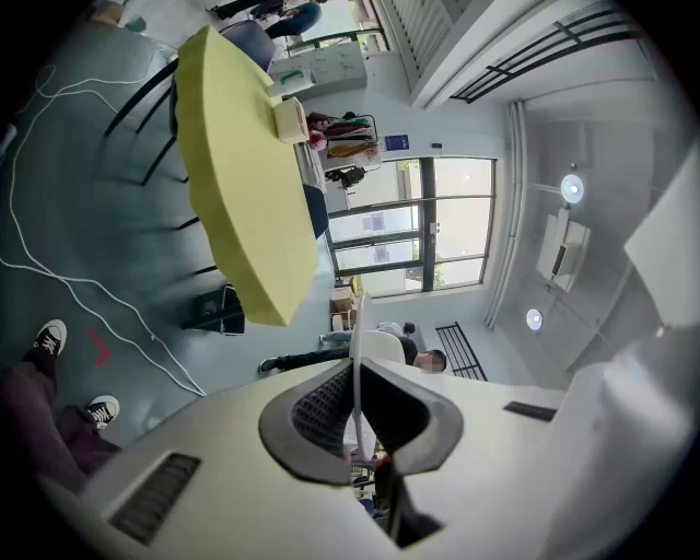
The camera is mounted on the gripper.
Q1. Checking: how far is pixel column 292, row 312 from my camera right now? (in cm)
A1. The distance from the camera to pixel column 292, row 312 is 66 cm.

Q2. Is it pixel column 230, row 345 or pixel column 438, row 214 that's farther from the camera?
A2. In this photo, of pixel column 230, row 345 and pixel column 438, row 214, the more distant one is pixel column 438, row 214.

Q3. distance camera pixel column 494, row 359
(in cm)
A3. The range from the camera to pixel column 494, row 359 is 353 cm.

Q4. Give me the range from the camera to pixel column 456, row 318. (in cm)
A4. The camera is separated from pixel column 456, row 318 by 480 cm.

Q5. Depth reading at pixel column 445, row 249? (in cm)
A5. The camera is separated from pixel column 445, row 249 by 405 cm.

Q6. Distance from pixel column 438, row 214 to pixel column 494, row 359? (in cm)
A6. Measured point to point, pixel column 494, row 359 and pixel column 438, row 214 are 429 cm apart.

Q7. What depth does the camera see pixel column 389, row 211 at? (in cm)
A7. The camera is separated from pixel column 389, row 211 by 366 cm.

Q8. Pixel column 292, row 312 is how far from pixel column 389, row 211? (in cm)
A8. The estimated distance from pixel column 292, row 312 to pixel column 389, row 211 is 364 cm.

